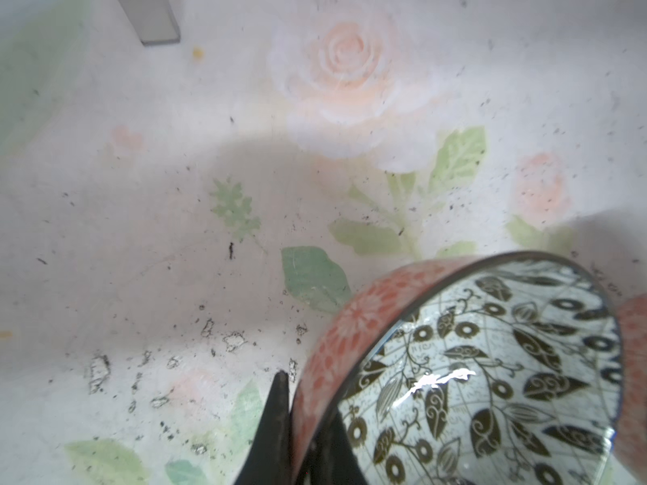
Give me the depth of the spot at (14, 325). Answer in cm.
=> About 12.4 centimeters.
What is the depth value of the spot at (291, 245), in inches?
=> 6.2 inches, roughly.
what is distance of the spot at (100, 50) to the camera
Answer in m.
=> About 0.133 meters from the camera.
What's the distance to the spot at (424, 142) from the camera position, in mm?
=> The depth is 175 millimeters.
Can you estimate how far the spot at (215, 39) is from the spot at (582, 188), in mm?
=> They're about 255 millimeters apart.
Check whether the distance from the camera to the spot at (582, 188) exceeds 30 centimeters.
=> no
